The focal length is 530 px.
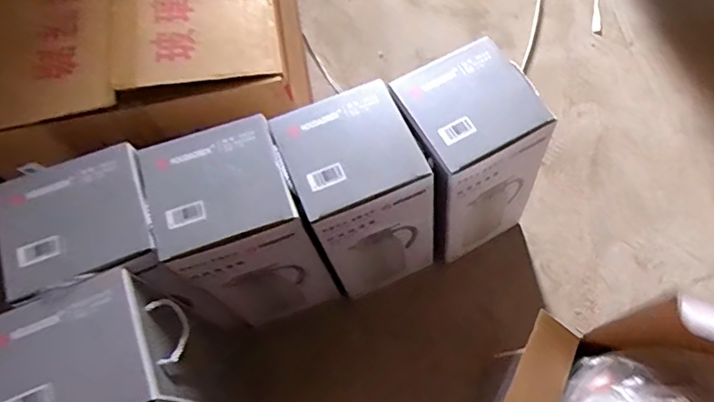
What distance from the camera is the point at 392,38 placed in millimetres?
1019

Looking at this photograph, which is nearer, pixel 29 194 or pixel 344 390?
pixel 29 194

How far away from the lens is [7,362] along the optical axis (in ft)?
1.799

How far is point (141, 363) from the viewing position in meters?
0.534

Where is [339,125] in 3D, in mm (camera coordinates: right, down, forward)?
(-16, -85, 624)

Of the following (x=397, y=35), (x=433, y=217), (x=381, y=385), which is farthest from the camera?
(x=397, y=35)

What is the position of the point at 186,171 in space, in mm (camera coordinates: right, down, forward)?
(-182, -30, 621)

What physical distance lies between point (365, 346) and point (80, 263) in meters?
0.393

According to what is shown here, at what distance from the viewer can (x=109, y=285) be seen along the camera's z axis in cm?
56.9

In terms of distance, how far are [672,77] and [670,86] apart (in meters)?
0.022

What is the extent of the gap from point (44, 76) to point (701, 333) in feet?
2.530

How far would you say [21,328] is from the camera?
1.835 feet

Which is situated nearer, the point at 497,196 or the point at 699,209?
the point at 497,196

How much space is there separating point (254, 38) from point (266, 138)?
0.169 m

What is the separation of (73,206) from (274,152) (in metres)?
0.217

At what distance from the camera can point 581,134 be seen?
2.948 feet

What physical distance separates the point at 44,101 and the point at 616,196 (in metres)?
0.830

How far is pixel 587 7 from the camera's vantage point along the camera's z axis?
1.013 meters

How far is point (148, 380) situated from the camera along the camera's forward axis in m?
0.528

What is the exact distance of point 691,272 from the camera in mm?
763

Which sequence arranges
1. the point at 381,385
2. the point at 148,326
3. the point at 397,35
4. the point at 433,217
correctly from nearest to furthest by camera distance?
the point at 148,326, the point at 433,217, the point at 381,385, the point at 397,35

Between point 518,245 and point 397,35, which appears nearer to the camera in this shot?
point 518,245

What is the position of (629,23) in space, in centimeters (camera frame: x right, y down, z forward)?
(53.6, -34.9, 98.7)
